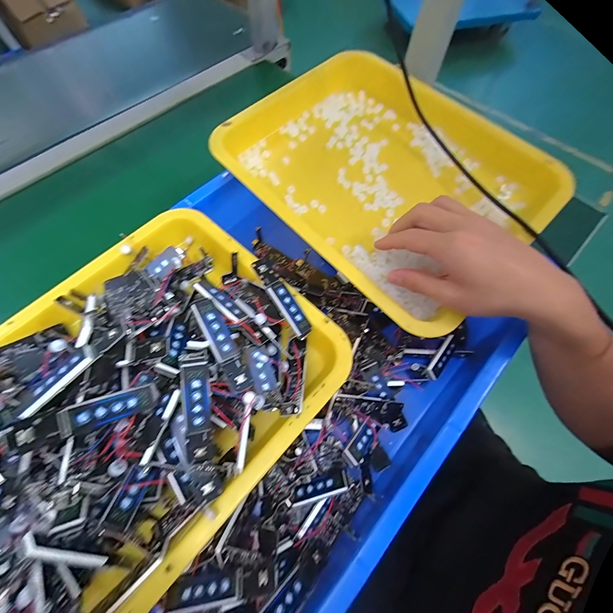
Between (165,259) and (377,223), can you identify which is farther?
(377,223)

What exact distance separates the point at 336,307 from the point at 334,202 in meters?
0.118

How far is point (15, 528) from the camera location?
20.8cm

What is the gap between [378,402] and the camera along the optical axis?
297mm

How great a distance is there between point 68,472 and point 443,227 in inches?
12.33

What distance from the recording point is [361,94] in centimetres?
40.4

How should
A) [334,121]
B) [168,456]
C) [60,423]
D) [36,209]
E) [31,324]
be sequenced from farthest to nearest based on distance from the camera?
[36,209]
[334,121]
[31,324]
[168,456]
[60,423]

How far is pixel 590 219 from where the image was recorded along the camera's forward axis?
41.5 centimetres

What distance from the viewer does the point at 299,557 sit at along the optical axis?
24.4 cm

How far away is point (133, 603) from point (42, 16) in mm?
2935

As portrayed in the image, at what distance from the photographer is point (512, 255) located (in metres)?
0.228

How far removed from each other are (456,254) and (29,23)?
9.442 feet

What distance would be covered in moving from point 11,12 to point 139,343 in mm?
2807

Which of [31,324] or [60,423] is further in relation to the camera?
[31,324]

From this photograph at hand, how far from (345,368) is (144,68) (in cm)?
87.6

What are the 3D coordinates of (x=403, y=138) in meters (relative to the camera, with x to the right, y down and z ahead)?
(0.119, -0.207, 0.376)

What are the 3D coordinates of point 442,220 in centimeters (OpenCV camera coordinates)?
(11.4, -7.2, 25.7)

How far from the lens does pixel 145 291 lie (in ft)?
0.857

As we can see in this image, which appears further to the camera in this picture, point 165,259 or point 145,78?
point 145,78

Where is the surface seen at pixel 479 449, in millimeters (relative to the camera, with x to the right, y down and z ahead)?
(254, 210, 447)

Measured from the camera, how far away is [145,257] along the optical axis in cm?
31.4

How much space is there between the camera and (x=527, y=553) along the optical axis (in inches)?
11.31

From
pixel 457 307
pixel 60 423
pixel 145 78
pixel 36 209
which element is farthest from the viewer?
pixel 145 78
